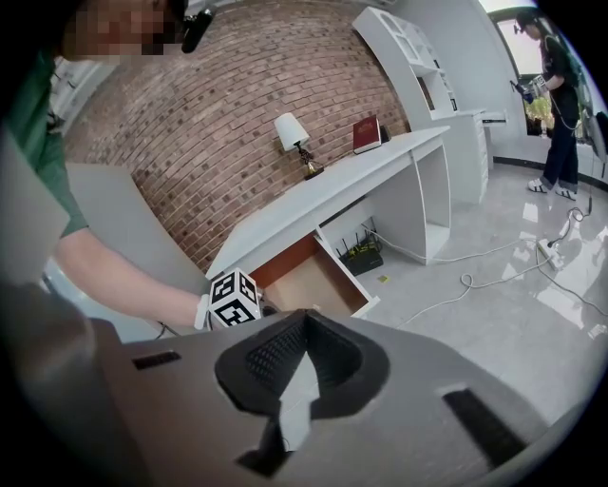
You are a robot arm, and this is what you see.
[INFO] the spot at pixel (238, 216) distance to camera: 84.9 cm
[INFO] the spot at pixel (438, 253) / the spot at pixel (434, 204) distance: 33.1 cm
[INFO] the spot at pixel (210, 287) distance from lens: 78.9 cm
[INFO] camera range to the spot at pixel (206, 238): 81.9 cm
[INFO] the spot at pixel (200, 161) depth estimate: 66.8 cm
